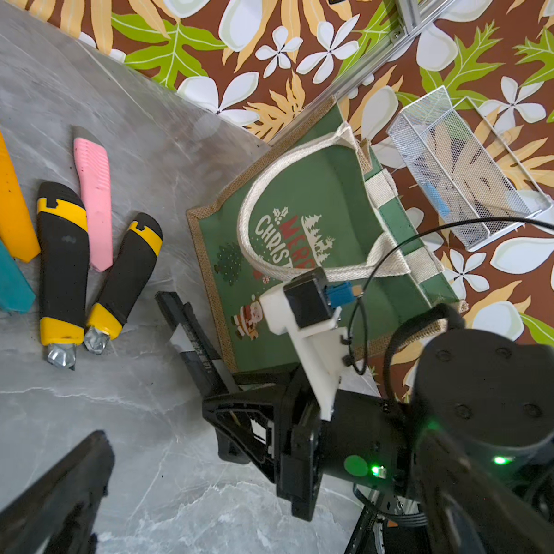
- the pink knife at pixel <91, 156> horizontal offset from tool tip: 7.2 inches left
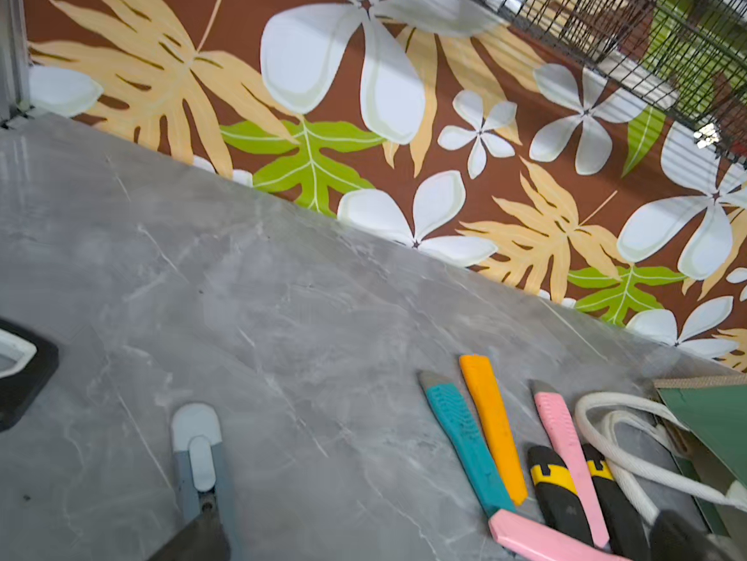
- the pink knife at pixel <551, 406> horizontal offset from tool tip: 4.8 inches right
